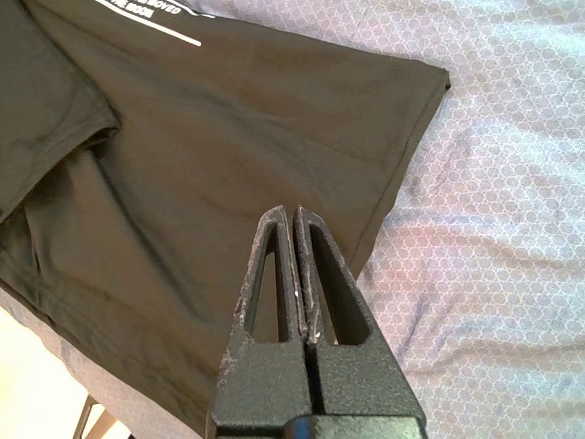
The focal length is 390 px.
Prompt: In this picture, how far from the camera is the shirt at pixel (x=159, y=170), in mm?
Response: Roughly 322mm from the viewpoint.

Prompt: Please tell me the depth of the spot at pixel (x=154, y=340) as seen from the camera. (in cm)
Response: About 30.7cm from the camera.

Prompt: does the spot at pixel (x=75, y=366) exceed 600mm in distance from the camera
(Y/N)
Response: N

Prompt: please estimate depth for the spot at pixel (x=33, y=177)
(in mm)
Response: About 322mm.

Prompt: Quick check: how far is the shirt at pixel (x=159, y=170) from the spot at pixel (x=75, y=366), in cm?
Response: Looks like 21.7cm.

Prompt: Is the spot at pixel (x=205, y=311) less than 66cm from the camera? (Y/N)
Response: Y

